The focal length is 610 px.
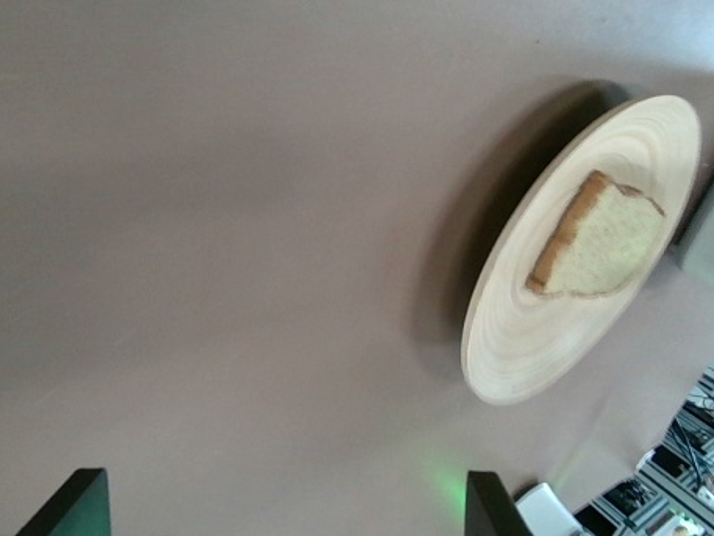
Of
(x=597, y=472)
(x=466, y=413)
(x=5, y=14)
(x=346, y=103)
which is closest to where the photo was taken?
(x=5, y=14)

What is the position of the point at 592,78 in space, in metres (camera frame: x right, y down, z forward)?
(0.177, -0.142, 0.464)

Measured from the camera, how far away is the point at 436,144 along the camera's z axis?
15.17 inches

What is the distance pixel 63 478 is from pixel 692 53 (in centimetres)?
59.3

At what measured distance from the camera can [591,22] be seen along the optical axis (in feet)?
1.395

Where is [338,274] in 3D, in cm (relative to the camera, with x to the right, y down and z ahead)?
(-1.2, 0.4, 38.6)

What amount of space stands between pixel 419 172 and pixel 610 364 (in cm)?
61.3

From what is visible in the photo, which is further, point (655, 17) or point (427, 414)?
point (427, 414)

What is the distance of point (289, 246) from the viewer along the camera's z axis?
1.133ft

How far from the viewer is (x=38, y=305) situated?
0.261 metres

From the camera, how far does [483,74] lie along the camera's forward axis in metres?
0.379

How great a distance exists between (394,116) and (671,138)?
0.294 metres

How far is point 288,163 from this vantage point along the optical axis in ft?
1.031

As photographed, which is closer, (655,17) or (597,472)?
(655,17)

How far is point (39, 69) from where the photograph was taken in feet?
0.707

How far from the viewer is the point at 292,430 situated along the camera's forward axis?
44.3cm

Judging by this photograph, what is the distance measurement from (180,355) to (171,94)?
0.147m

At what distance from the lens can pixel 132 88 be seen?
0.242 m

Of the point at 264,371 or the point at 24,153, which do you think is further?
the point at 264,371

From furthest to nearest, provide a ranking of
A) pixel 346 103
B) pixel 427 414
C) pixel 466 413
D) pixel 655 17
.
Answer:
pixel 466 413
pixel 427 414
pixel 655 17
pixel 346 103

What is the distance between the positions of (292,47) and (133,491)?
0.276 metres

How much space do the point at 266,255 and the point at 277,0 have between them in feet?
0.436

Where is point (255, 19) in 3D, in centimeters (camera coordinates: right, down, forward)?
(-4.4, -10.8, 26.2)
